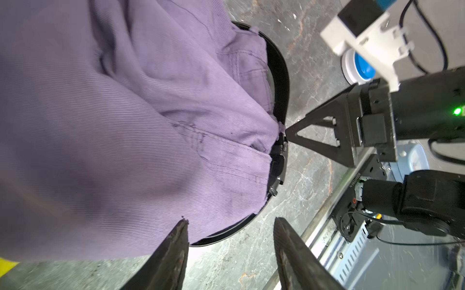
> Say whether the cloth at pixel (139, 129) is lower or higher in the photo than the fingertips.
In the photo, the cloth at pixel (139, 129) appears higher than the fingertips.
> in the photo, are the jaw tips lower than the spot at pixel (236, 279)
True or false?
False.
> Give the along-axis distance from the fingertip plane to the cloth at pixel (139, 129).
0.069 metres from the fingertips.
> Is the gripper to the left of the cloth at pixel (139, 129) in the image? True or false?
false
